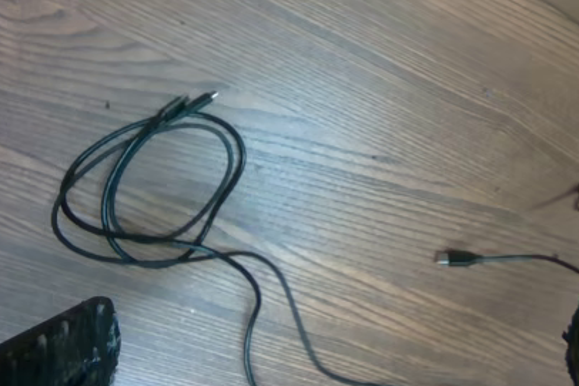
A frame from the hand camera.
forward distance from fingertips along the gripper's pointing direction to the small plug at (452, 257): 13 inches
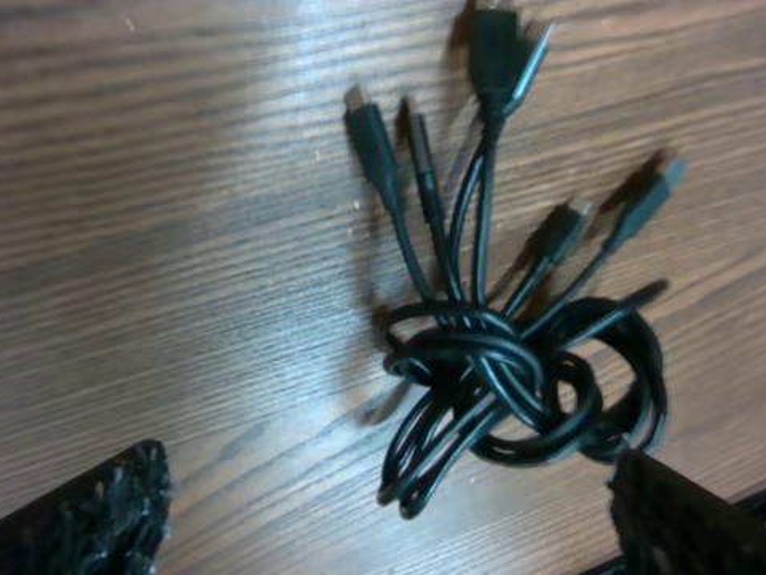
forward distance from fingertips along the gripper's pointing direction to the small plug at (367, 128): 4 inches
